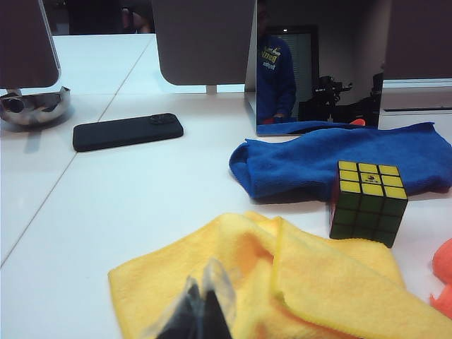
If I put my fingers on the right side of the black phone located at column 114, row 133, from the camera's view, are they between the black phone located at column 114, row 133 and the yellow rag located at column 306, row 286?
Yes
Which vertical line of a 3x3 composition grid lies farther from the yellow rag located at column 306, row 286: left or right?
Left
If the only one of the yellow rag located at column 306, row 286 and the black phone located at column 114, row 133 left unmoved is the one nearest the lens, is the black phone located at column 114, row 133 left unmoved?
No
To touch the yellow rag located at column 306, row 286, would the camera have to travel farther than the black phone located at column 114, row 133 is from it?
No
